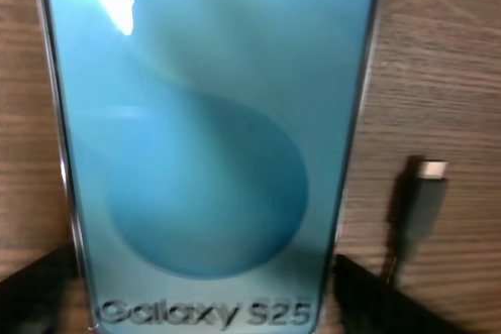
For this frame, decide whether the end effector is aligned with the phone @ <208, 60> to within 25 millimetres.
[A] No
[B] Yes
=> [A]
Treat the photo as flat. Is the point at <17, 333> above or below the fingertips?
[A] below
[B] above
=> [A]
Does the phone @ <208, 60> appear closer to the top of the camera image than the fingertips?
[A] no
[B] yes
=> [B]
